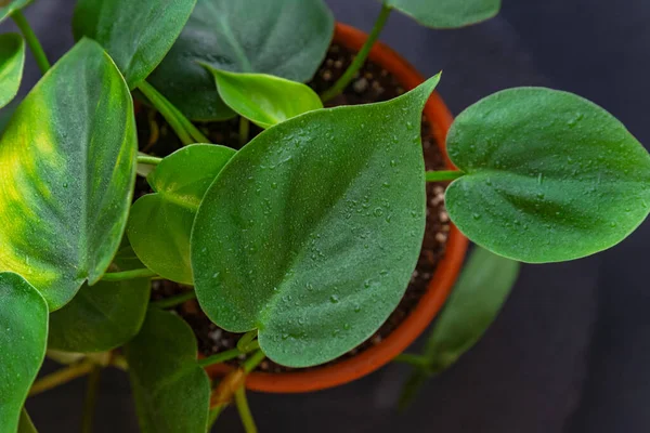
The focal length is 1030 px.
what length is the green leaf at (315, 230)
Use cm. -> 9.5 centimetres
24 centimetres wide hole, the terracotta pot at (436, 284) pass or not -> yes
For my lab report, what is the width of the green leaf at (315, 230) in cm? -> 6.3 centimetres
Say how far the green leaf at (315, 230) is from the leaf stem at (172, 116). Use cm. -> 9.1 centimetres
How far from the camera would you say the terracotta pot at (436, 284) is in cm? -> 42.3 centimetres
